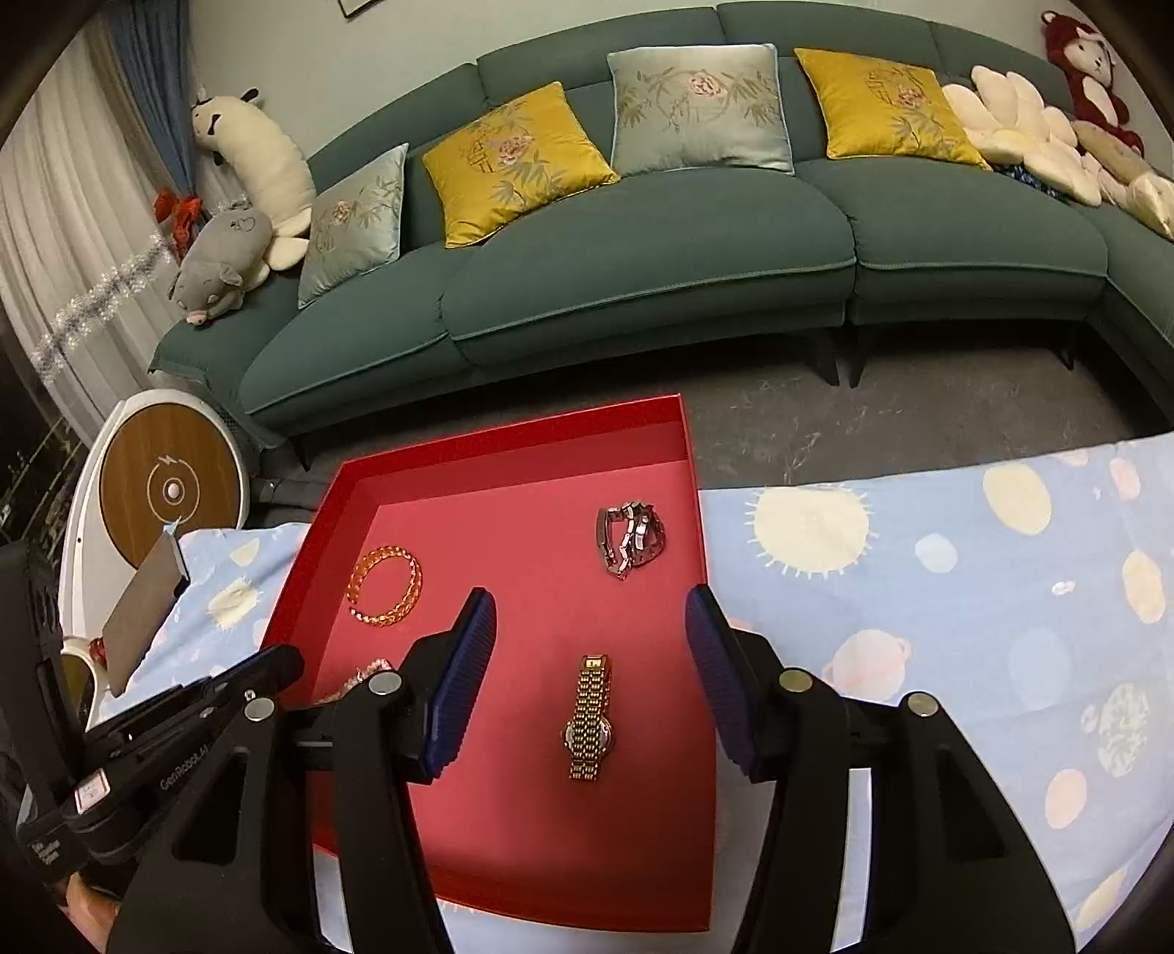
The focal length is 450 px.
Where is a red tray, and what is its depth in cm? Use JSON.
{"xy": [514, 454], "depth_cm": 27.4}
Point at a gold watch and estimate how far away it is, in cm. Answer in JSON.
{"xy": [591, 718], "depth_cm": 17.1}
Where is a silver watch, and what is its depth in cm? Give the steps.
Pixel: (632, 539)
Edges: (598, 549), (663, 525)
Span in pixels = √((663 - 598)² + (549 - 525)²) = 69 px
True span ≈ 3.6 cm
Distance = focal length · true span / span in pixels = 450 · 3.6 / 69 = 23.5 cm
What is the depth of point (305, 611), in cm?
23.3
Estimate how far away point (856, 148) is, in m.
0.65
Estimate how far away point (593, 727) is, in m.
0.17
